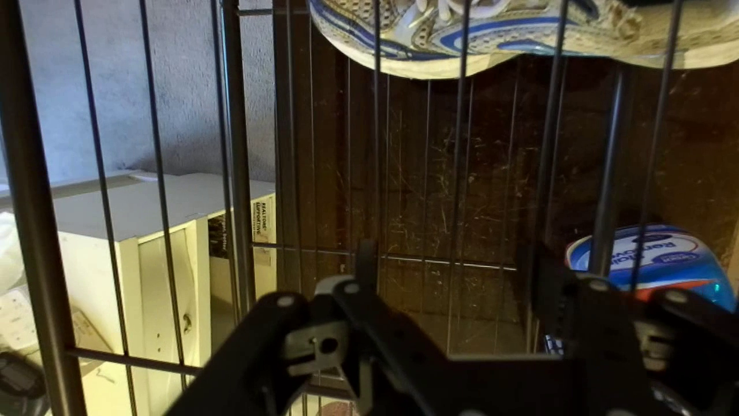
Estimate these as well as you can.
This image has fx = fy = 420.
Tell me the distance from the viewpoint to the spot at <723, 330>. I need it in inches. Roughly 4.0 inches.
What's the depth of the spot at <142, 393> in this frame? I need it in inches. The spot at <142, 393> sits about 32.5 inches away.
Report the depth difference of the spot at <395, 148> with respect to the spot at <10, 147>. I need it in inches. by 11.1 inches
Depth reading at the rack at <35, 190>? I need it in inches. That's 7.4 inches.
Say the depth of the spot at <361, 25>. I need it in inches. About 10.1 inches.
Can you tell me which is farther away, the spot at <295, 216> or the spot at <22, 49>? It's the spot at <295, 216>.
